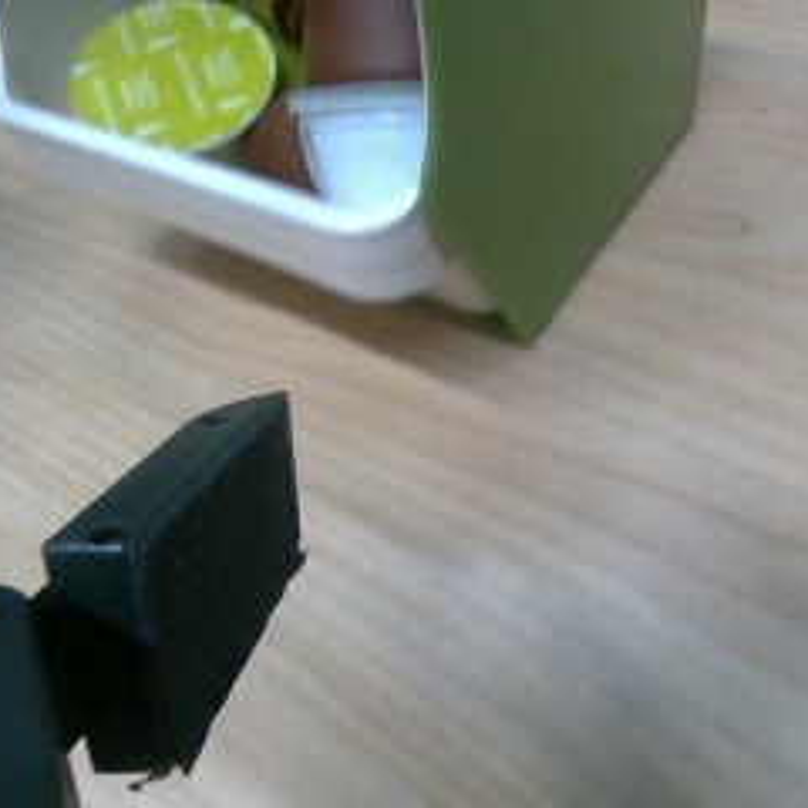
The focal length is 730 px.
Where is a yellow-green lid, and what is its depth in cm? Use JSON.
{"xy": [173, 72], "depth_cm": 19.0}
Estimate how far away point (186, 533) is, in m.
0.067
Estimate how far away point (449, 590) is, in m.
0.154
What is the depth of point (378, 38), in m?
0.149
